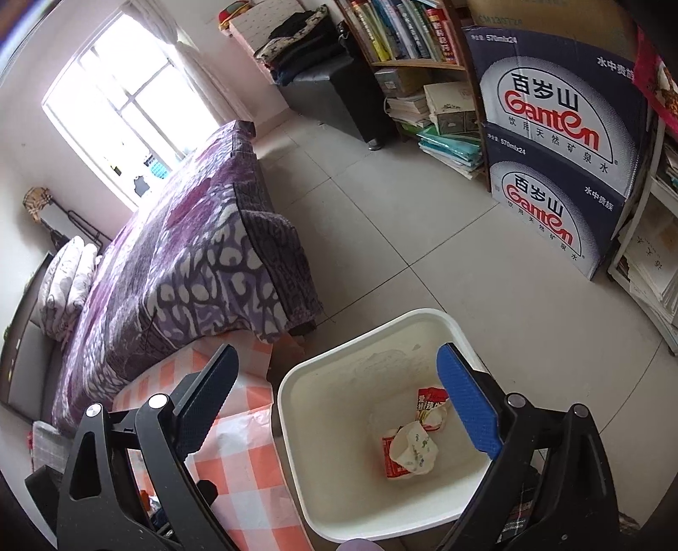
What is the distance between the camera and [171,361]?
434mm

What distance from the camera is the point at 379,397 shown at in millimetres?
428

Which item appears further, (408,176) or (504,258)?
(408,176)

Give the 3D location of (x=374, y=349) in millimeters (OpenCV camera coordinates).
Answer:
(42, 87, 302)

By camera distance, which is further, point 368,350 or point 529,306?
point 529,306

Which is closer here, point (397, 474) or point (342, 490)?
point (342, 490)

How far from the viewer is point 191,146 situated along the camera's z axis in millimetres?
1940

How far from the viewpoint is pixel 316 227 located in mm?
892

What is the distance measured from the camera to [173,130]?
5.748 ft

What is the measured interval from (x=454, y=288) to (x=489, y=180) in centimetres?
33.6

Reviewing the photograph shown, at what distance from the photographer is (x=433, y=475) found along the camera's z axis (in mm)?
331

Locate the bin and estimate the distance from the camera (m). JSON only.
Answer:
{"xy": [339, 381], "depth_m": 0.337}

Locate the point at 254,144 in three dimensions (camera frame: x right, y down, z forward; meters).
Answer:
(-0.742, -1.151, 1.985)

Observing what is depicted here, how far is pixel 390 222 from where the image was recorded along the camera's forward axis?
0.749 metres

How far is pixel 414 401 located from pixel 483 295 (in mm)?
270

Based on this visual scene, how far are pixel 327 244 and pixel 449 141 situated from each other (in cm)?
48.3

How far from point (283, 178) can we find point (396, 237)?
816 millimetres

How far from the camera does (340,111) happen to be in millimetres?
917

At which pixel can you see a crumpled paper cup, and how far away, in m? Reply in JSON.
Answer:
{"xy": [413, 449], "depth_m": 0.338}
